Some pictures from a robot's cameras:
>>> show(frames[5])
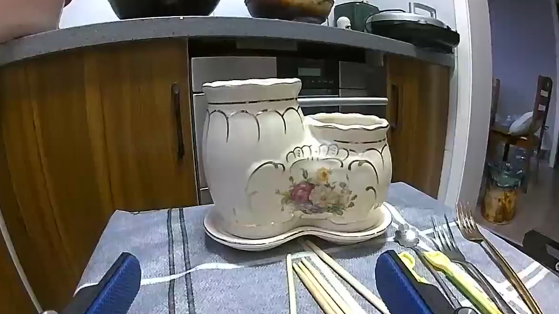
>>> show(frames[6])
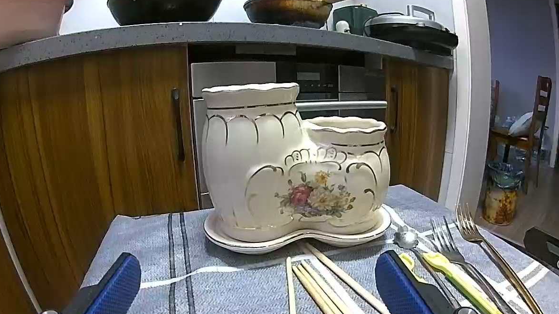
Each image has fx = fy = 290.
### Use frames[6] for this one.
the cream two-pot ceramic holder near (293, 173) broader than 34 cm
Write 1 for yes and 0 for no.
0

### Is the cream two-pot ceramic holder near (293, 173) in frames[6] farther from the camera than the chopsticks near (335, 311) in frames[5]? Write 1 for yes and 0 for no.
1

